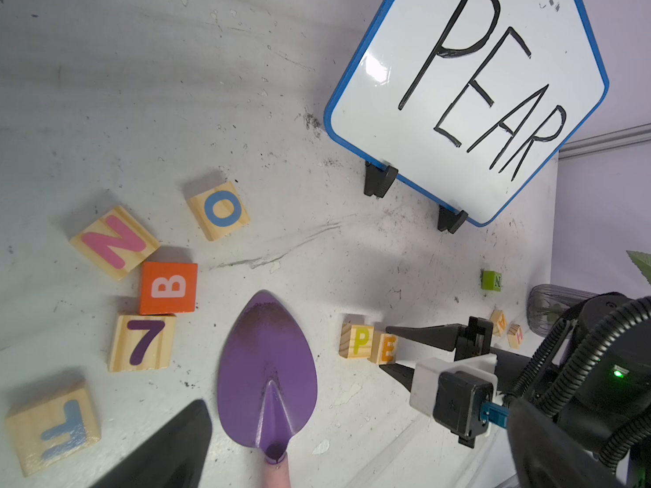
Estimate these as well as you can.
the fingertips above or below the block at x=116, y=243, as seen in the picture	Below
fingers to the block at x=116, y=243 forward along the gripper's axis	8.8 centimeters
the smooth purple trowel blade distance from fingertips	14.3 centimeters
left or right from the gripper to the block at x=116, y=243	Left
